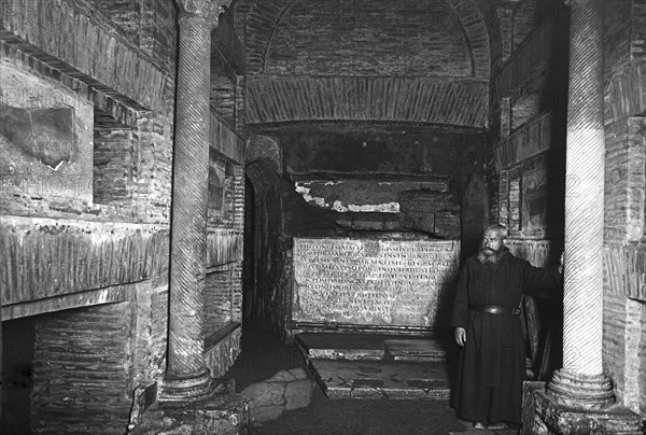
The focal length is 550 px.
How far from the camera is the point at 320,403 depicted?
239 inches

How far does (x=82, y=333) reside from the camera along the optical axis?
468cm

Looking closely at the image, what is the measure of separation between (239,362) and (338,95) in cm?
423

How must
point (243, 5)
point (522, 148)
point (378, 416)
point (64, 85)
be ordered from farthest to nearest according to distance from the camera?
point (243, 5) → point (522, 148) → point (378, 416) → point (64, 85)

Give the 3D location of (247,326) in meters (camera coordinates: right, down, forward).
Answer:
(-1.30, 1.86, 9.45)

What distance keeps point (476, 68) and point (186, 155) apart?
5371 mm

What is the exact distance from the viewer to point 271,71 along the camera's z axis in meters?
8.66

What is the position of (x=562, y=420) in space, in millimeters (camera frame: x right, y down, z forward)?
(1856, 1572, 4289)

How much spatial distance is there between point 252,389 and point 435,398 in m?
2.10

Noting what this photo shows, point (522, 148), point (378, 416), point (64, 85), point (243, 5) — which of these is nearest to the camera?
point (64, 85)

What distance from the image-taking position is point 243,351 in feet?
26.2

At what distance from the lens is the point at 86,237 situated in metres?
3.90

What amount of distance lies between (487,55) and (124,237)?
6.40 meters

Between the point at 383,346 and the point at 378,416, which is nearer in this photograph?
the point at 378,416

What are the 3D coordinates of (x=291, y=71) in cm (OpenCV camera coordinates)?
(-50, -229, 870)

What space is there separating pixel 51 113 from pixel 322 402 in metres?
4.07

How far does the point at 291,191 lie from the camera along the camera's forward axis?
29.7 feet

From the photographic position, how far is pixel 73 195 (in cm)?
396

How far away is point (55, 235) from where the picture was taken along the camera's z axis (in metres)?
3.57

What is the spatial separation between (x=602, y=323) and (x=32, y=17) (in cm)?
468

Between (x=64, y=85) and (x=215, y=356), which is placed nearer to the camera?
(x=64, y=85)

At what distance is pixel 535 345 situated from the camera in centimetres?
652

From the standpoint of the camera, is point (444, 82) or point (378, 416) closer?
point (378, 416)
